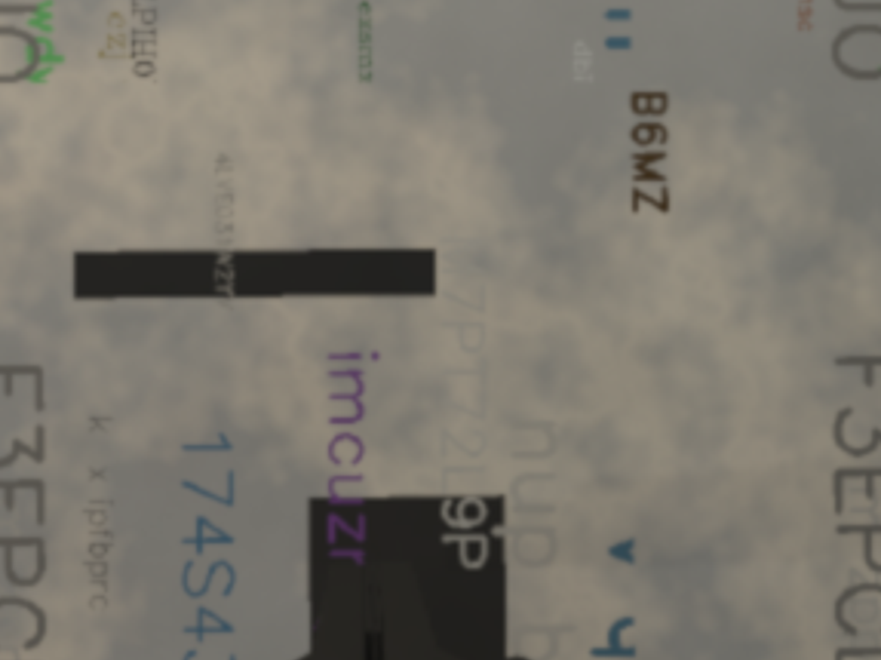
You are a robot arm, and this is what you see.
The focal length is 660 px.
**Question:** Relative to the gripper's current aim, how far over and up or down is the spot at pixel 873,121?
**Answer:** Right: 125 mm, then up: 106 mm

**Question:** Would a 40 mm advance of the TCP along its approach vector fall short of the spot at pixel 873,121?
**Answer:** No

